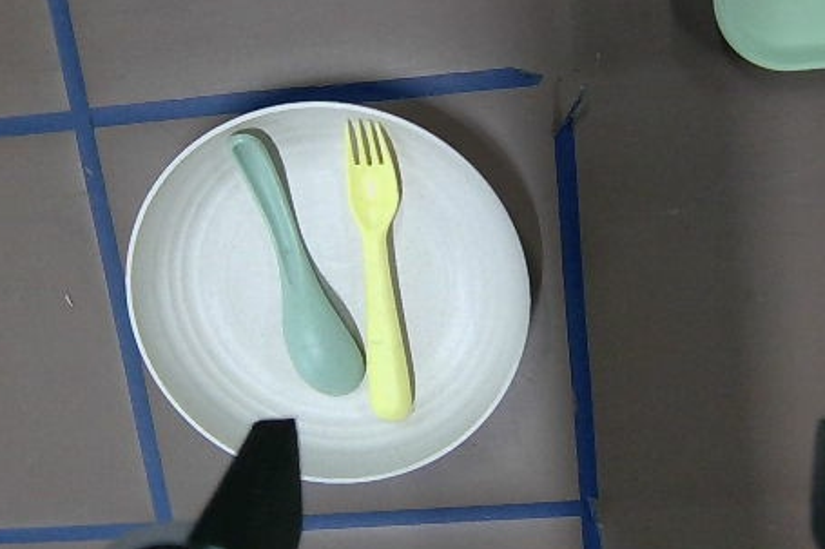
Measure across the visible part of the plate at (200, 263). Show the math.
Actual size ≈ 20.0 cm
Edge pixels: (137, 223), (519, 356)
Size in pixels = sqrt((519 - 137)^2 + (356 - 223)^2) = 404 px
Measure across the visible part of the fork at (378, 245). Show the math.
Actual size ≈ 15.9 cm
Edge pixels: (369, 122), (391, 418)
Size in pixels = sqrt((391 - 369)^2 + (418 - 122)^2) = 297 px
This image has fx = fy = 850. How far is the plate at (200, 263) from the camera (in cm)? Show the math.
Depth = focal length * actual size / size in pixels = 850 * 20.0 / 404 = 42.1 cm
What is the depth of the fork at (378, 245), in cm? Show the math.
Depth = focal length * actual size / size in pixels = 850 * 15.9 / 297 = 45.5 cm
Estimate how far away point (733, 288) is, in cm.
43.2
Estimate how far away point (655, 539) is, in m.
0.47
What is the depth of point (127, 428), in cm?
47.4
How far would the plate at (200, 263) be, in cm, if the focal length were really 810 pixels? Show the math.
Depth = focal length * actual size / size in pixels = 810 * 20.0 / 404 = 40.1 cm
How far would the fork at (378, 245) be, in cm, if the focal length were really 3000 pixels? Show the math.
Depth = focal length * actual size / size in pixels = 3000 * 15.9 / 297 = 160.6 cm
